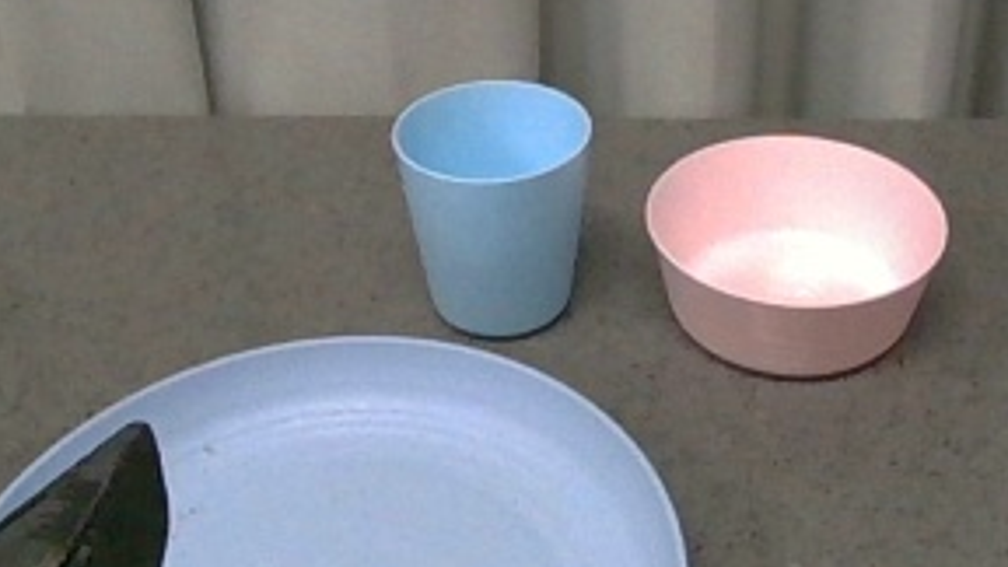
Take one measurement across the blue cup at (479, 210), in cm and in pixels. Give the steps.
Physical size ≈ 6.7 cm
Edges: (407, 210), (582, 210)
Size in the image = 582 - 407 = 175 px
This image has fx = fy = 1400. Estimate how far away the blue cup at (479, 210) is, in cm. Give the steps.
Depth = focal length * physical size / size in the image = 1400 * 6.7 / 175 = 53.6 cm
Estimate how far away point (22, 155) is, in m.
0.683
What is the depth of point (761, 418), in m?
0.515
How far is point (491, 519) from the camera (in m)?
0.466
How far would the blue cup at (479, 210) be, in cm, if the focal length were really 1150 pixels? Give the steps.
Depth = focal length * physical size / size in the image = 1150 * 6.7 / 175 = 44.0 cm
